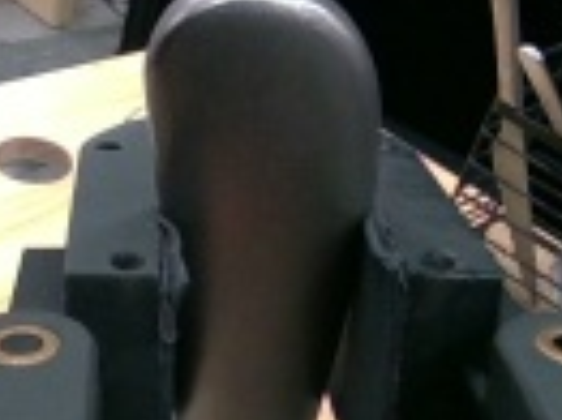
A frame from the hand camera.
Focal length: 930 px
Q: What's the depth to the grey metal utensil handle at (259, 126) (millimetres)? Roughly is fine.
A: 85 mm
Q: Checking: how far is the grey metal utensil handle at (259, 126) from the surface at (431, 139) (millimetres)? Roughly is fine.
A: 1526 mm
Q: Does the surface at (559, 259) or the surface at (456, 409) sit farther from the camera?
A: the surface at (559, 259)
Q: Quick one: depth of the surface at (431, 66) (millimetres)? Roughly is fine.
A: 1526 mm
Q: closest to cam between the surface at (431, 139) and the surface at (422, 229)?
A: the surface at (422, 229)
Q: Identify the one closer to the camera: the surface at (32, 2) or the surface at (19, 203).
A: the surface at (19, 203)
